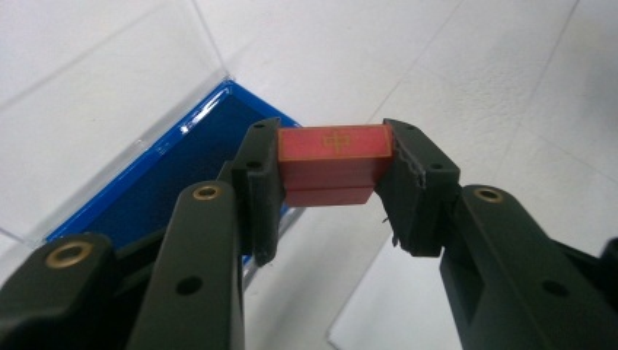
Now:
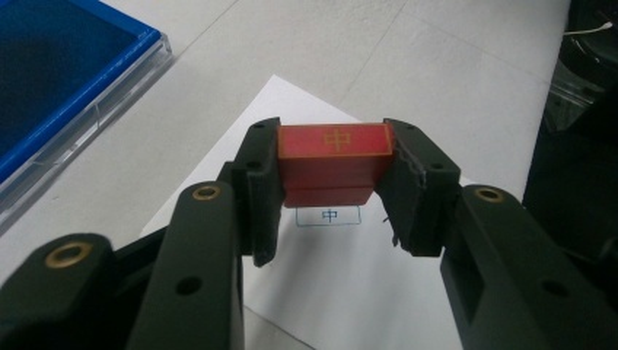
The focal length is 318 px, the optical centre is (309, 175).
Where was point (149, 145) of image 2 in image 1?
[324, 248]
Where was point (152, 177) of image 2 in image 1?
[330, 280]
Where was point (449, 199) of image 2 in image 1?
on the gripper
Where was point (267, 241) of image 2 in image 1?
on the gripper
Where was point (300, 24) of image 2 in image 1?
[436, 134]
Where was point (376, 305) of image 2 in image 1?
out of view
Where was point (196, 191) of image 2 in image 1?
on the gripper
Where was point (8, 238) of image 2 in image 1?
hidden
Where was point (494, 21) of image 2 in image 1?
[603, 138]
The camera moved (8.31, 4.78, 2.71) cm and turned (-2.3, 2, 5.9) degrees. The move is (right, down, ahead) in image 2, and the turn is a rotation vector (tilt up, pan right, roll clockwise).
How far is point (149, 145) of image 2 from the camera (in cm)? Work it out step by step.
Match in image 1: (324, 248)
Lens distortion: small
Corrected for the turn = (324, 248) rotated by (2.3, -2, -5.9) degrees = (320, 233)
Parallax in x = 320 - 149 = 171 px
Pixels from centre = 320 - 309 = 11 px
Depth = (focal length · move right - pixels from centre · move ahead) / parallax = (318 · 8.31 - 11 · 2.71) / 171 = (2642.58 - 29.81) / 171 = 2612.77 / 171 = 15.3 cm
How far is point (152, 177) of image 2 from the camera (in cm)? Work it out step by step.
Match in image 1: (330, 280)
Lens distortion: small
Corrected for the turn = (330, 280) rotated by (2.3, -2, -5.9) degrees = (329, 264)
Parallax in x = 329 - 152 = 177 px
Pixels from centre = 329 - 309 = 20 px
Depth = (focal length · move right - pixels from centre · move ahead) / parallax = (318 · 8.31 - 20 · 2.71) / 177 = (2642.58 - 54.2) / 177 = 2588.38 / 177 = 14.6 cm
